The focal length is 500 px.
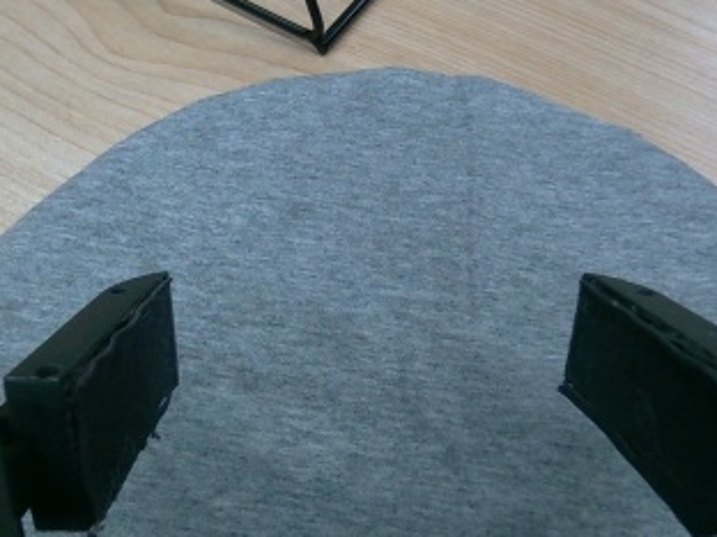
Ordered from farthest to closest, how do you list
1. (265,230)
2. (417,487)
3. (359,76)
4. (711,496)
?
(359,76) > (265,230) > (417,487) > (711,496)

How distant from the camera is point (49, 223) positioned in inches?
4.78

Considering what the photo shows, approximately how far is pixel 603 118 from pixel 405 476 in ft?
0.421

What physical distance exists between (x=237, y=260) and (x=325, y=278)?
0.076 ft

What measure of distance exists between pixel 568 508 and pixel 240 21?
0.171m

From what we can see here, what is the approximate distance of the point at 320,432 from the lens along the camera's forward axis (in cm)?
11.3

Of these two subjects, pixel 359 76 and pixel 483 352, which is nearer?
pixel 483 352

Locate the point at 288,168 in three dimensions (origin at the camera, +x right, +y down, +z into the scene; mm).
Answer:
(-20, -28, 139)

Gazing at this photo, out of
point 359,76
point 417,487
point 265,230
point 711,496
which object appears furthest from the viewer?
point 359,76

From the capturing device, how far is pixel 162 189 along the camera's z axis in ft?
0.432

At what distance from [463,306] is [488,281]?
0.010 meters

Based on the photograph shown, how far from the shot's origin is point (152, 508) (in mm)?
103

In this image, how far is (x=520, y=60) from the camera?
0.564 feet

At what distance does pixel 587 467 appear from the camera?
11.7cm

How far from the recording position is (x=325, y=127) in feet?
0.478

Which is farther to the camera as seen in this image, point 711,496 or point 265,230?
point 265,230

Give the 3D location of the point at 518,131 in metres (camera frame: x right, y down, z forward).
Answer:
(0.047, -0.040, 0.150)

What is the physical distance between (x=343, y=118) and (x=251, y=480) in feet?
0.331

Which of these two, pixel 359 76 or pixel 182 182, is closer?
pixel 182 182

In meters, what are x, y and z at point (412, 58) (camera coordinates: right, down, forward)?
(0.018, -0.070, 0.168)

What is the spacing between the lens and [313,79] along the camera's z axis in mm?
152

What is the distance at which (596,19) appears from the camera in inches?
7.23

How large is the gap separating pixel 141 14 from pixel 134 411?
147mm
